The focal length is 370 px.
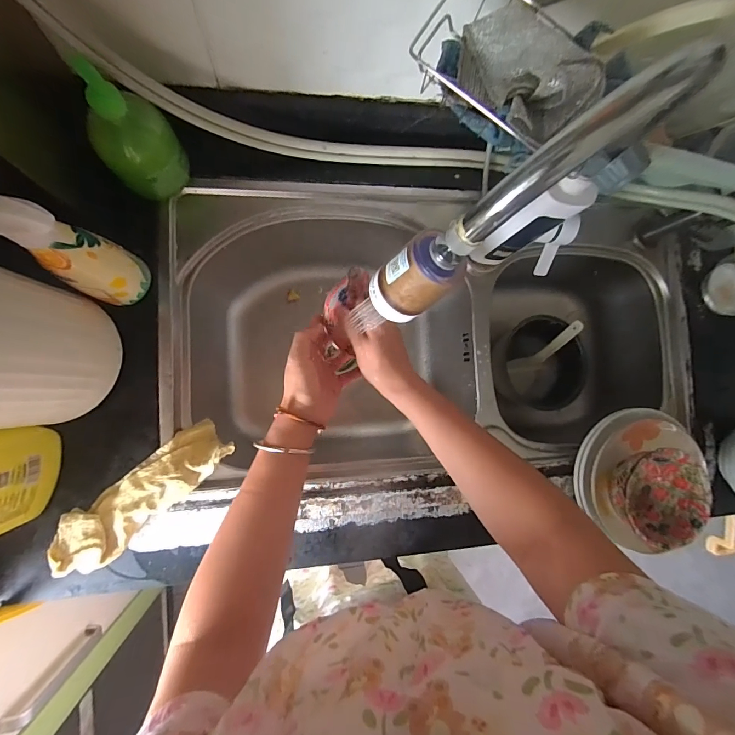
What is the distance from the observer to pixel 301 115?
49.6 centimetres

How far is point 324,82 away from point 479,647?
1.908 feet

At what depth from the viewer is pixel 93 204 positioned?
44.0 cm

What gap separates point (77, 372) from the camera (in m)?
0.377

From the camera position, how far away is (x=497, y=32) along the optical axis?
31.6cm

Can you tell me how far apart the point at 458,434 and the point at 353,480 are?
0.193m

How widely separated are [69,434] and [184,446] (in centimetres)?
12.8

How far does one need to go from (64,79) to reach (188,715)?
561 mm

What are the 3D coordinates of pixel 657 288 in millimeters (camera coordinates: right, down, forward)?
(474, -129, 592)

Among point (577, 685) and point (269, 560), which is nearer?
point (577, 685)

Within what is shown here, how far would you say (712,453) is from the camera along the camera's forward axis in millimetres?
578

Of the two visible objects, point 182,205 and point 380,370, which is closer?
point 380,370

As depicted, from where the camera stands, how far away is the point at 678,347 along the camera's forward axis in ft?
1.920

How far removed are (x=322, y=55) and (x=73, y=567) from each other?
628 mm

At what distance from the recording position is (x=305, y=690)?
243mm

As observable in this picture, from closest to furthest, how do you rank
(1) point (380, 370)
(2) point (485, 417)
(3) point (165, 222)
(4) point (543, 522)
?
(4) point (543, 522)
(1) point (380, 370)
(3) point (165, 222)
(2) point (485, 417)

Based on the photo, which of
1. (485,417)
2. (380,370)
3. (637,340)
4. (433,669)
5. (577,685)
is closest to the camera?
(577,685)

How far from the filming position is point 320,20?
14.67 inches

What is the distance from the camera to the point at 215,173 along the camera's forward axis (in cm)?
48.0

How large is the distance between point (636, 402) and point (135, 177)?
81.4cm

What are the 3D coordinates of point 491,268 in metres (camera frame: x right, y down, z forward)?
(0.187, -0.149, 0.550)

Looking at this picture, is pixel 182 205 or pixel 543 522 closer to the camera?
pixel 543 522

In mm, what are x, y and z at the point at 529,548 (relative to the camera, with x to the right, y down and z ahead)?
(135, 150, 306)
